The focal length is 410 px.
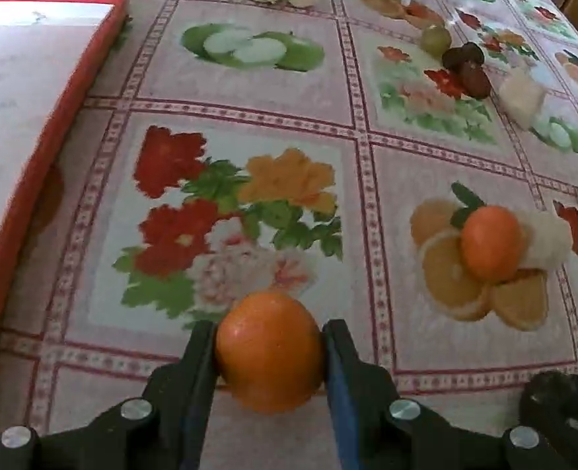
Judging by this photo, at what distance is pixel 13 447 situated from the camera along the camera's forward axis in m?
0.059

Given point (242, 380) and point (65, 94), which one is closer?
point (242, 380)

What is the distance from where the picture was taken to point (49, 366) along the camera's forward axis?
0.116 m

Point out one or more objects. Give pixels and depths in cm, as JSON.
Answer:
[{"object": "orange mandarin", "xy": [270, 350], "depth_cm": 10.3}, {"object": "red-rimmed white tray", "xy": [30, 194], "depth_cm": 12.6}]

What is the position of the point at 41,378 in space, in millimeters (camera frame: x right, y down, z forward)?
(-83, 49, 113)

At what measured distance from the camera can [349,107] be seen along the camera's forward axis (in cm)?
21.4

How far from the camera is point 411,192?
193mm

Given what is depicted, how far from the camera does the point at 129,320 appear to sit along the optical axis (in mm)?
132

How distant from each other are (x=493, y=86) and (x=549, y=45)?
0.188m

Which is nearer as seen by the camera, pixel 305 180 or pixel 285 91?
pixel 305 180

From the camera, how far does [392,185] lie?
0.629 ft

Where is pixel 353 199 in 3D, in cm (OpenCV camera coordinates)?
(2.9, -1.6, 18.2)

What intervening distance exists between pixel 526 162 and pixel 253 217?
190 millimetres

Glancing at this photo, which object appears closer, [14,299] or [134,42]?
[14,299]

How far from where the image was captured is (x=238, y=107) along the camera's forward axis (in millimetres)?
195

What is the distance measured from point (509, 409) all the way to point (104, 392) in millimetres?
162

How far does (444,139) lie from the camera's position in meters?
0.221

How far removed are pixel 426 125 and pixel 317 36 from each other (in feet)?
0.306
